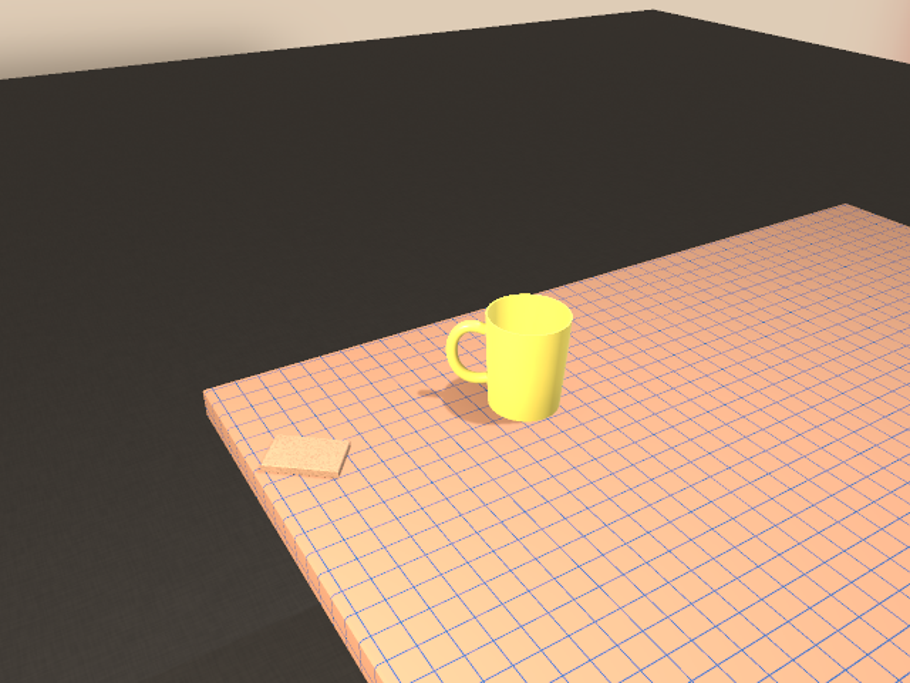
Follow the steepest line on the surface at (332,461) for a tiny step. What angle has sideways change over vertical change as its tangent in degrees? ~89 deg
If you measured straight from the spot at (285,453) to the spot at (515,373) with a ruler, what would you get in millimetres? ~195 mm
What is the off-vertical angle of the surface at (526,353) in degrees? ~2 deg
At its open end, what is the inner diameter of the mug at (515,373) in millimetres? ~69 mm
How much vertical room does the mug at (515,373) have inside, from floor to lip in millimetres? ~84 mm
